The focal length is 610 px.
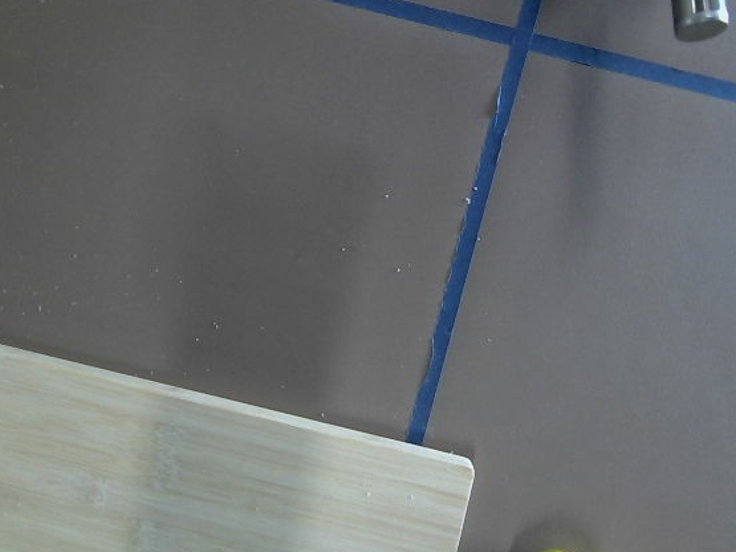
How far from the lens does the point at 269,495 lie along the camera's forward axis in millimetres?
351

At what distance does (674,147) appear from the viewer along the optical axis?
1.107ft

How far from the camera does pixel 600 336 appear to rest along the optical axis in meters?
0.347

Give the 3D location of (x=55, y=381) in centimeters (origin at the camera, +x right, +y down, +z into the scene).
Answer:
(-17.8, 6.0, 35.5)

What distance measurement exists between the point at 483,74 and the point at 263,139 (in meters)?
0.131

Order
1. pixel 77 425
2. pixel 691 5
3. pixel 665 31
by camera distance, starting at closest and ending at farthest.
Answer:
pixel 691 5 → pixel 665 31 → pixel 77 425

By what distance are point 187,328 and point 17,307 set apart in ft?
0.336

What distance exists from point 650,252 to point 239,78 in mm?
254

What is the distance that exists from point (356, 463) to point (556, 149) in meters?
0.210

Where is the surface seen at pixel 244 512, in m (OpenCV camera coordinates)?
(-0.069, 0.134, 0.352)

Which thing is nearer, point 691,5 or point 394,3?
point 691,5

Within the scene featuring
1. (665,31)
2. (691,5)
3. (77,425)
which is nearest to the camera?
(691,5)

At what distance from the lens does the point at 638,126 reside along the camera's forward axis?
33.8 centimetres

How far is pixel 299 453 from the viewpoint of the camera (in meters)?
0.349

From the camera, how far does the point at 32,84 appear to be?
1.180 ft

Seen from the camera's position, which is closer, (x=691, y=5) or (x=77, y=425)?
(x=691, y=5)

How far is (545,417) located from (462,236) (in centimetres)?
11.4

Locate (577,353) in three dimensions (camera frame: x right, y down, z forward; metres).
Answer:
(0.120, 0.044, 0.348)

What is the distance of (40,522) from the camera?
0.360 m

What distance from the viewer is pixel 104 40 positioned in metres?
0.355

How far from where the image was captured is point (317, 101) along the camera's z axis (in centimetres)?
34.9

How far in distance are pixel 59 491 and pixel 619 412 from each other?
12.75 inches
